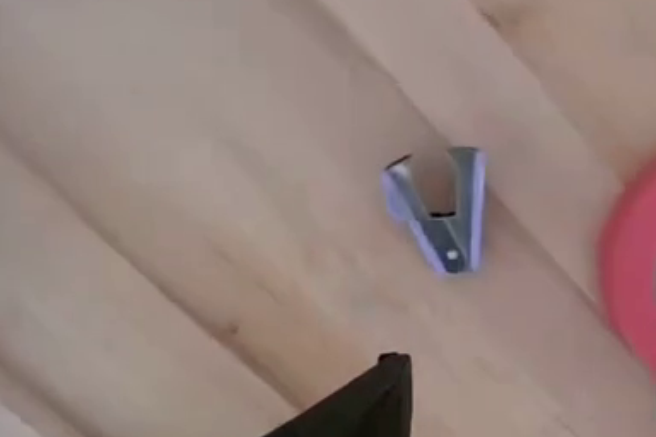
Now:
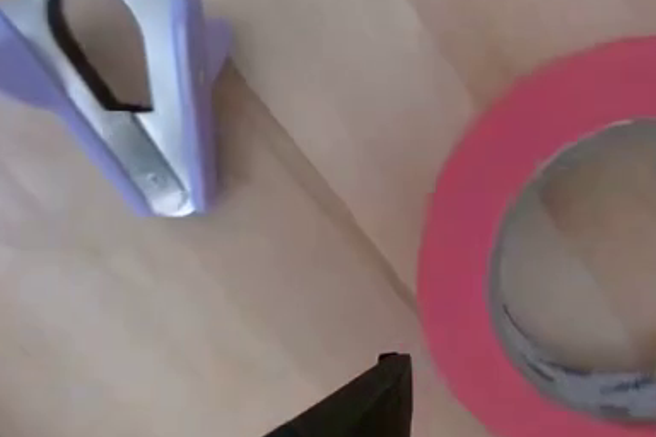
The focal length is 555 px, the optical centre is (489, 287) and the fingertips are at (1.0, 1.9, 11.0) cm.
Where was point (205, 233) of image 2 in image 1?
[469, 284]
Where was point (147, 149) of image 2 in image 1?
[447, 237]
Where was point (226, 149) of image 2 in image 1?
[486, 231]
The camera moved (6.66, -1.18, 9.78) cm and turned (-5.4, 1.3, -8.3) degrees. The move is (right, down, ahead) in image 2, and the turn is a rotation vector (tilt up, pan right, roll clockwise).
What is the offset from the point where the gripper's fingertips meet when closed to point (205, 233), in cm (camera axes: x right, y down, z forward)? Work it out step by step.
Same point in image 1: (469, 284)
Lens distortion: small
Without the rotation = (469, 284) rotated by (5.4, -1.3, 8.3) degrees = (461, 228)
Disparity in x = 461 − 205 = 256 px
Pixels from centre = 461 − 489 = -28 px
Depth = (focal length × move right − pixels from centre × move ahead) ÷ disparity = (555 × 6.66 − (-28) × 9.78) ÷ 256 = (3696.3 − (-273.84)) ÷ 256 = 3970.14 ÷ 256 = 15.5 cm
Right of the camera = (x − centre x) × depth ÷ focal length = (205 − 489) × 15.5 ÷ 555 = -7.9 cm
Down from the camera = (y − centre y) × depth ÷ focal length = (233 − 287) × 15.5 ÷ 555 = -1.5 cm
Offset = (right, down, depth) − fingertips = (-7.9, -1.5, 15.5) − (1.0, 1.9, 11.0) = (-8.9, -3.4, 4.5) cm
Between the fingers? no
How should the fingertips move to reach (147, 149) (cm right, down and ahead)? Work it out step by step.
Same point in image 1: (447, 237)
Lens distortion: small
Without the rotation = (447, 237) rotated by (5.4, -1.3, 8.3) degrees = (445, 177)
Disparity in x = 445 − 147 = 298 px
Pixels from centre = 445 − 489 = -44 px
Depth = (focal length × move right − pixels from centre × move ahead) ÷ disparity = (555 × 6.66 − (-44) × 9.78) ÷ 298 = (3696.3 − (-430.32)) ÷ 298 = 4126.62 ÷ 298 = 13.8 cm
Right of the camera = (x − centre x) × depth ÷ focal length = (147 − 489) × 13.8 ÷ 555 = -8.5 cm
Down from the camera = (y − centre y) × depth ÷ focal length = (149 − 287) × 13.8 ÷ 555 = -3.4 cm
Offset = (right, down, depth) − fingertips = (-8.5, -3.4, 13.8) − (1.0, 1.9, 11.0) = (-9.5, -5.3, 2.8) cm
Between the fingers? no
